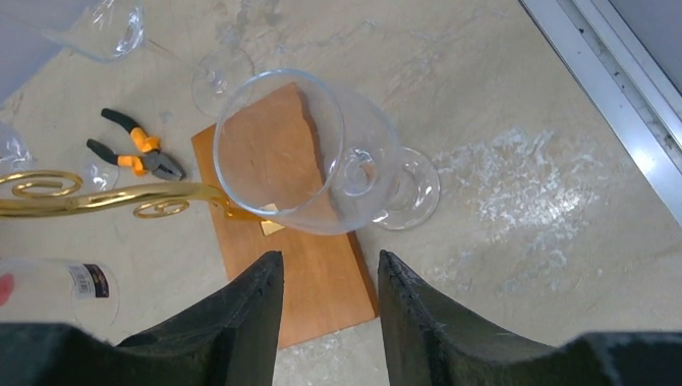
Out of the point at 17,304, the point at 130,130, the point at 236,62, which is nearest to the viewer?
the point at 17,304

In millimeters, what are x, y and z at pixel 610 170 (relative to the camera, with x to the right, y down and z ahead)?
(186, -16, 306)

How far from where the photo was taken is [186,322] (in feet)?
0.276

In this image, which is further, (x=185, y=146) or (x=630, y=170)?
(x=185, y=146)

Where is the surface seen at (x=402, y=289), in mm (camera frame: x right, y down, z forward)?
(14, 23, 105)

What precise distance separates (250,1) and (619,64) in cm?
33.3

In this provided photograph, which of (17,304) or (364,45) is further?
(364,45)

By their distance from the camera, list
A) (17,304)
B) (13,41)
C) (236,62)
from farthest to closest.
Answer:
(13,41) → (236,62) → (17,304)

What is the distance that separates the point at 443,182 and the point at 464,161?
0.076 ft

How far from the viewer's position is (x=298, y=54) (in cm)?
41.0

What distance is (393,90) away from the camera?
37.1 centimetres

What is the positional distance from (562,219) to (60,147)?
54.5cm

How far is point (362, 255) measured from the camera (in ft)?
1.206

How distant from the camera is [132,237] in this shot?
466 millimetres

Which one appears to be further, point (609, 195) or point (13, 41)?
point (13, 41)

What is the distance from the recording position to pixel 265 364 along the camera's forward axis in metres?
0.109

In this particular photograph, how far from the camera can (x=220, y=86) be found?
17.32 inches

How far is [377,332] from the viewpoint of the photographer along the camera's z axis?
35.7cm

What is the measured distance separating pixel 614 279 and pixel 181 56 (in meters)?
0.442

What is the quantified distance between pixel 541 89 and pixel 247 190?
0.245 m

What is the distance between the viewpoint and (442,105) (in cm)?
35.5

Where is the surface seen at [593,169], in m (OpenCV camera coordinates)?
(0.177, -0.016, 0.310)

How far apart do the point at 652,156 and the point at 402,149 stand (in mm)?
177
